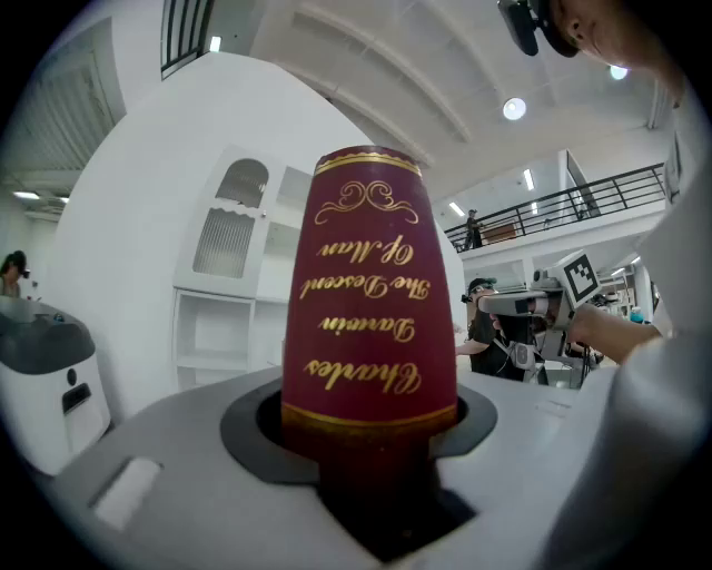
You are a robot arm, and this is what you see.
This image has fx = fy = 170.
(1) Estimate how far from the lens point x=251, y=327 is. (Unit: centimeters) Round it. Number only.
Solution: 54
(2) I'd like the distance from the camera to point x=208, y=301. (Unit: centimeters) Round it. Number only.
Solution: 61
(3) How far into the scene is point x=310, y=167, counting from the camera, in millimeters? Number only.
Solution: 984
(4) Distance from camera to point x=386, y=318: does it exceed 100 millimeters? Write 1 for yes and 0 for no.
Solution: 0
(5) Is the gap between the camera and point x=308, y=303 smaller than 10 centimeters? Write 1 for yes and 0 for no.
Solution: 1
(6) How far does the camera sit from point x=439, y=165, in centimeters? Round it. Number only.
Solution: 358
